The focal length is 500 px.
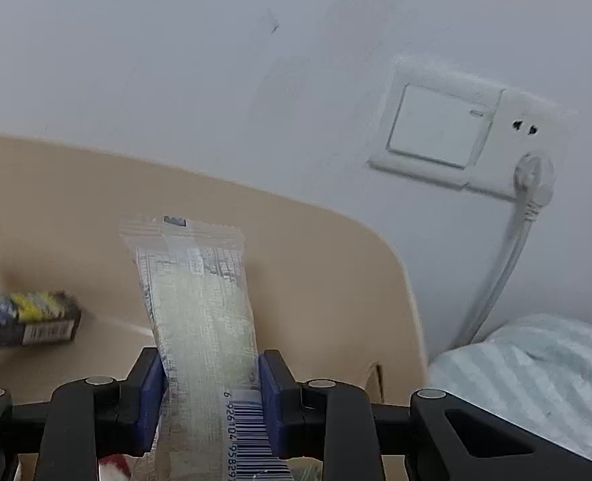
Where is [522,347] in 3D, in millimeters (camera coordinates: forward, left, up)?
(364, -183, -83)

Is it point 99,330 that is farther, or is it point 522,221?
point 522,221

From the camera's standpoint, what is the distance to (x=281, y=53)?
32.7 cm

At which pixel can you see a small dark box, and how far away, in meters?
(1, 316), 0.231 meters

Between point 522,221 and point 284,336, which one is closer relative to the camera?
point 284,336

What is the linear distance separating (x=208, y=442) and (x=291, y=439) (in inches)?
1.32

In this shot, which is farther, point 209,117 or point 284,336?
point 209,117

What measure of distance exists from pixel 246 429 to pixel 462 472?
2.74 inches

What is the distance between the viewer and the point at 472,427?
8.4 centimetres

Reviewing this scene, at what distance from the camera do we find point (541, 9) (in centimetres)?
31.5

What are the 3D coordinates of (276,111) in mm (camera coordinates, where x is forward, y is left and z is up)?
(353, 12, 93)

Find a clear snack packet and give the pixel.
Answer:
(198,312)

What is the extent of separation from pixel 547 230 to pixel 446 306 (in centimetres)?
12.5

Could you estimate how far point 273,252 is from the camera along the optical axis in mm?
264

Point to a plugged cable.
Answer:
(530, 178)

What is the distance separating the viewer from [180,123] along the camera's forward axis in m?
0.350

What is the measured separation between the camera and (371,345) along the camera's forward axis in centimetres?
23.5

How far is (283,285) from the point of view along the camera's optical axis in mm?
275

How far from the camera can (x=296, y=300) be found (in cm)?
27.8

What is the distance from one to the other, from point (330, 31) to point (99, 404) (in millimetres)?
297
